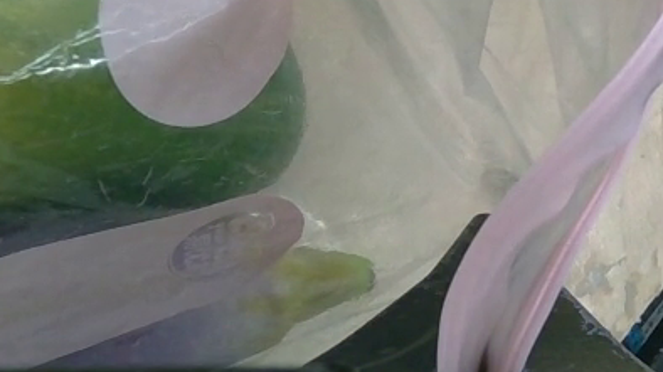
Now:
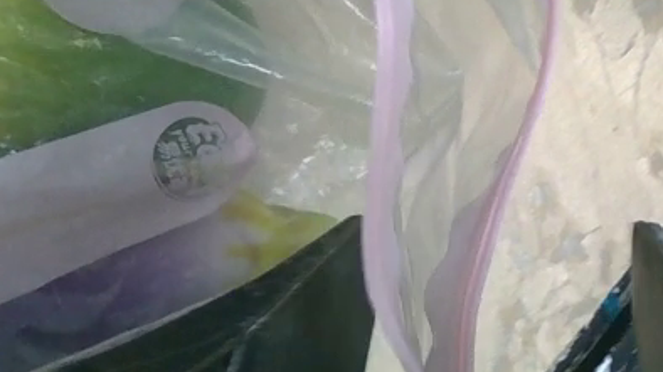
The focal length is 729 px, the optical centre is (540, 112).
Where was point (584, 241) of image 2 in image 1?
[609, 273]
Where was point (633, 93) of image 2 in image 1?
[661, 117]
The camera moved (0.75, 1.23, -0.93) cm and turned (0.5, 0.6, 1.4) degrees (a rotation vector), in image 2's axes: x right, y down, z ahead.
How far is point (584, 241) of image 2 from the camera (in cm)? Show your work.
In image 1: (609, 273)
Lens distortion: small
Corrected for the turn = (609, 273) rotated by (-0.5, -0.6, -1.4) degrees = (605, 278)
Disparity in y = 278 - 241 = 37 px
Pixels from centre = 278 - 112 = 166 px
Depth = (focal length * move down - pixels from centre * move ahead) / disparity = (729 * 1.23 - 166 * (-0.93)) / 37 = (896.67 - (-154.38)) / 37 = 1051.05 / 37 = 28.4 cm
